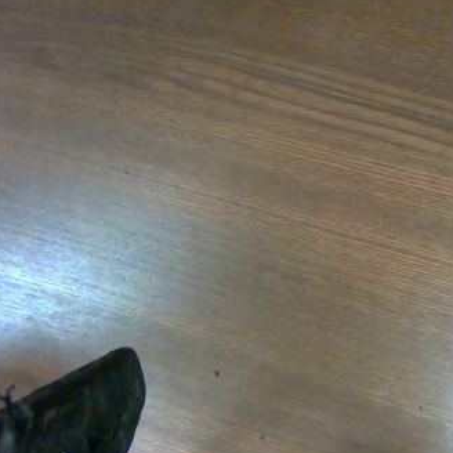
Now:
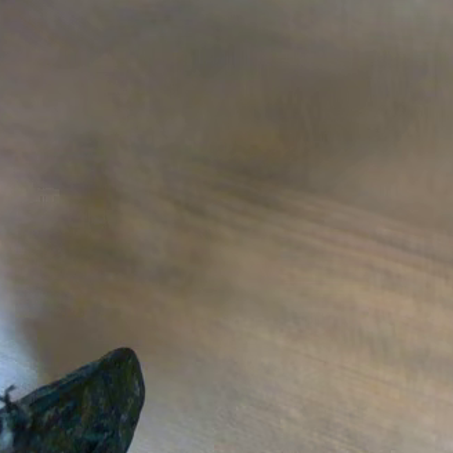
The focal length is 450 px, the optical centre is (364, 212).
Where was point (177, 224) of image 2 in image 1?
[179, 105]
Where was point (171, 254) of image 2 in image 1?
[179, 137]
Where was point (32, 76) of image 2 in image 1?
out of view
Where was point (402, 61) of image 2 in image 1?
out of view
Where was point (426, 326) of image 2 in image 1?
[439, 197]
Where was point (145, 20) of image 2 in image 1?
out of view
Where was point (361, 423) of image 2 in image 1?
[379, 286]
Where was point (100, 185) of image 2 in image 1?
[91, 66]
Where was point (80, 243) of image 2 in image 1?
[86, 130]
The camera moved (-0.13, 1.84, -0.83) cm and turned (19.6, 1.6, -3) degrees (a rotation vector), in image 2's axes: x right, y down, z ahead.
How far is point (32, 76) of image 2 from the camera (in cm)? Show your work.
Same point in image 1: out of view, so can't triangulate
Depth by eye: about 39.9 cm
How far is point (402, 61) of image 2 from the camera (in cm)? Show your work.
Same point in image 1: out of view, so can't triangulate
Depth by eye: about 34.9 cm
